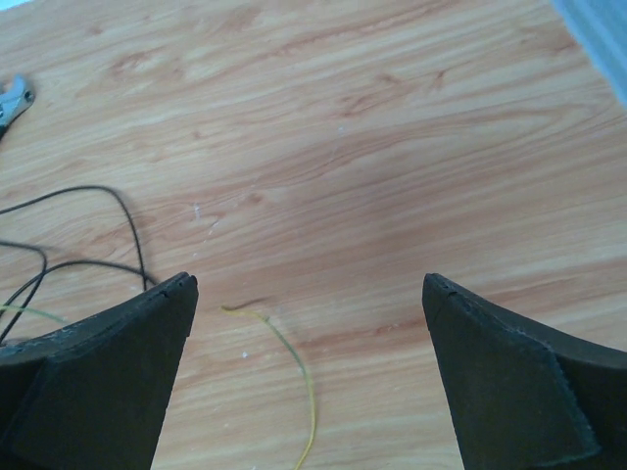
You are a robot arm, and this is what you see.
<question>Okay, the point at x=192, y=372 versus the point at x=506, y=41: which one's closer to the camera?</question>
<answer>point at x=192, y=372</answer>
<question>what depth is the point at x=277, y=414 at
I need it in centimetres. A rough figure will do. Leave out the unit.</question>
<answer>23</answer>
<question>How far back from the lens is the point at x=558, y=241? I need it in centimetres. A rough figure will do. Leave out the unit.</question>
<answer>23</answer>
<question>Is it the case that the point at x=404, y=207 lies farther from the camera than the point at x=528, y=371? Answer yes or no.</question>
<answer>yes</answer>
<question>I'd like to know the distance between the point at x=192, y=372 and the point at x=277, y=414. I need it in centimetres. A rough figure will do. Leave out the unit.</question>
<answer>6</answer>
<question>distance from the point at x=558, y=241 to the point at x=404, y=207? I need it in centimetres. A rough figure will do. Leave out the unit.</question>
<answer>10</answer>
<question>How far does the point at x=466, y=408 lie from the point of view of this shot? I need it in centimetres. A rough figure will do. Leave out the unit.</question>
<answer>11</answer>
